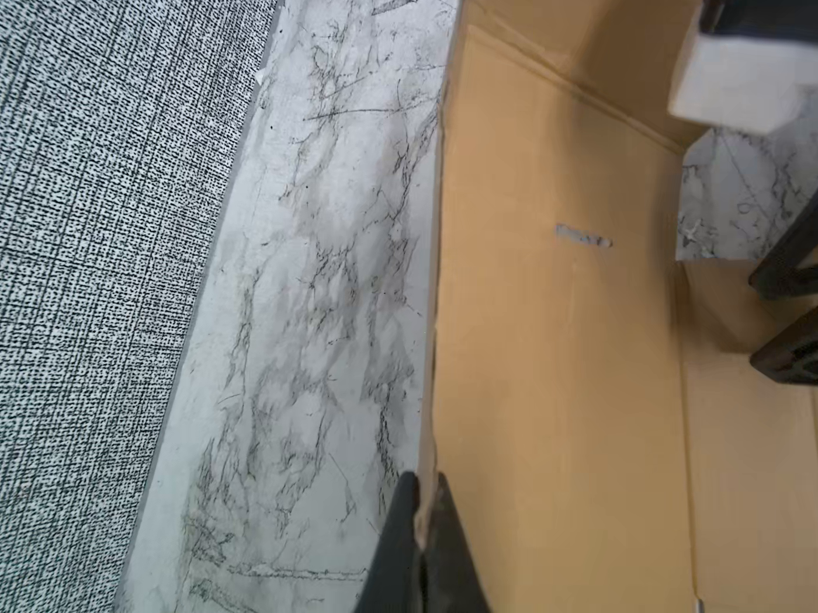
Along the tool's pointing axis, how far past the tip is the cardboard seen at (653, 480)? Roughly 2.1 in ahead of the tips.
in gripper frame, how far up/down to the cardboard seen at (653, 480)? Go 2.6 in down.
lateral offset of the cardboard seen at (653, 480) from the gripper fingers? That's 4.1 in to the right.
